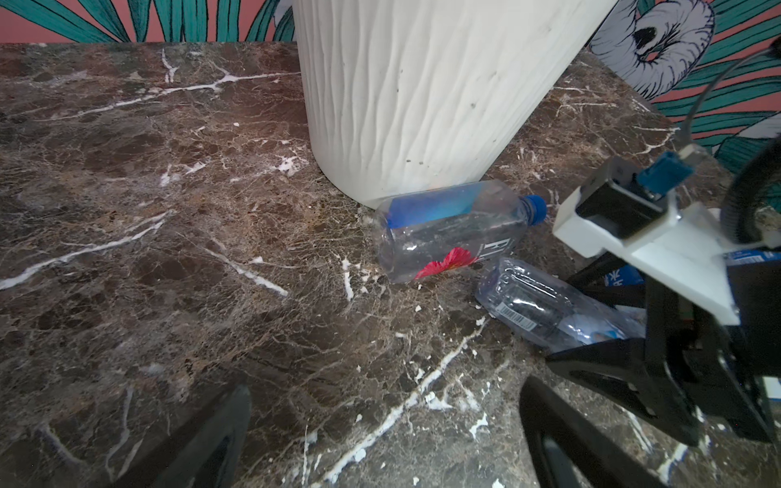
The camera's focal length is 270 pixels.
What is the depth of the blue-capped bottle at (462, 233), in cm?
22.9
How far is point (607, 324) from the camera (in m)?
0.22
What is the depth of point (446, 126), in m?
0.20
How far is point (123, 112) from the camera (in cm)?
30.5
